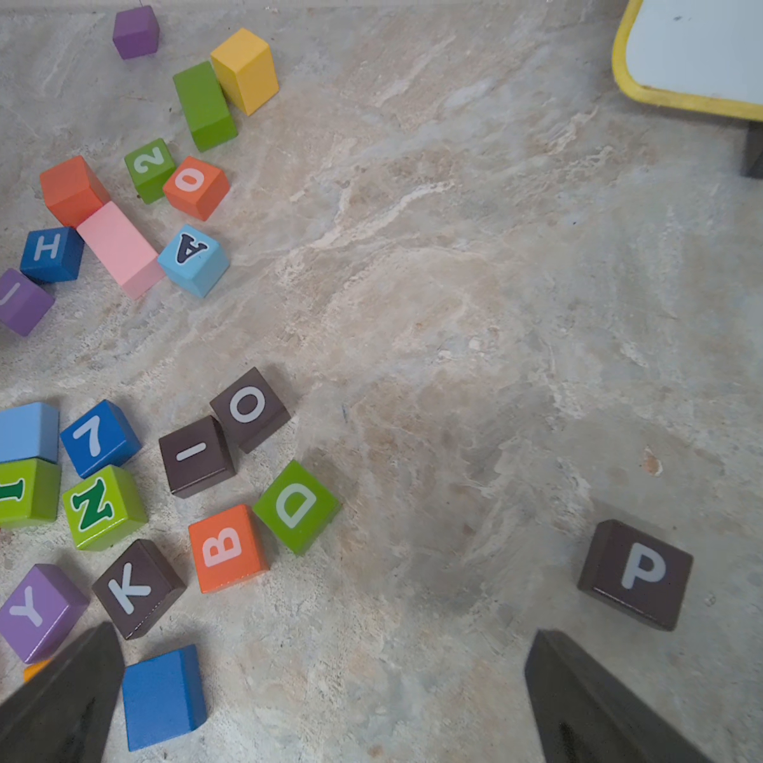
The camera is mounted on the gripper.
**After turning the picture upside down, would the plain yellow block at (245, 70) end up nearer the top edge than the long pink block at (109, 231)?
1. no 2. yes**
1.

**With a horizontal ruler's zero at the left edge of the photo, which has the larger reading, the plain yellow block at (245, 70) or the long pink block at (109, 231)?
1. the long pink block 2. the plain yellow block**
2.

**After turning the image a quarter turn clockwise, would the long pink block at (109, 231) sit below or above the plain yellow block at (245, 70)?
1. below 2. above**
2.

